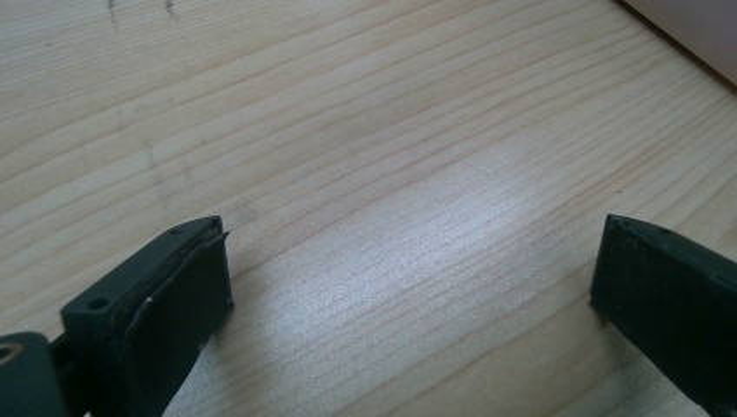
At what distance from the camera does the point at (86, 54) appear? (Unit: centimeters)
I'd estimate 14.0 cm.

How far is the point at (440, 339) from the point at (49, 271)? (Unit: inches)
Around 4.4 in, point to point.

